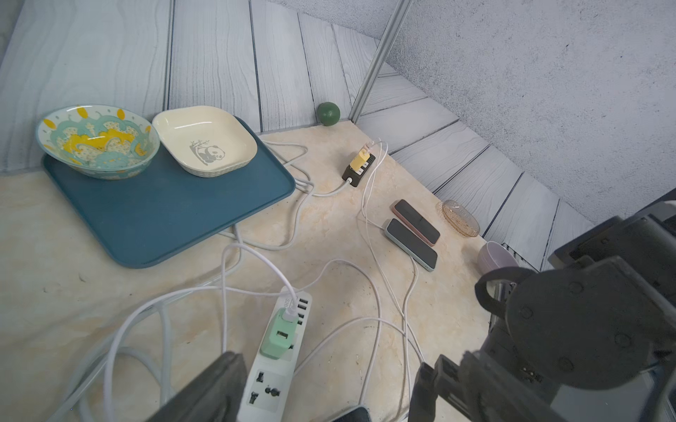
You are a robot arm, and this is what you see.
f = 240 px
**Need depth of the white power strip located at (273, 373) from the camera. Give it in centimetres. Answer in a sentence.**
Looking through the camera, the white power strip located at (273, 373) is about 27.4 cm away.

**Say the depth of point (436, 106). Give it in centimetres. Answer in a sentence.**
Measured from the camera, point (436, 106) is 84.6 cm away.

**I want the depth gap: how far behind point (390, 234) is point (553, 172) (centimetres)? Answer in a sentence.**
Point (553, 172) is more remote from the camera than point (390, 234) by 23.0 cm.

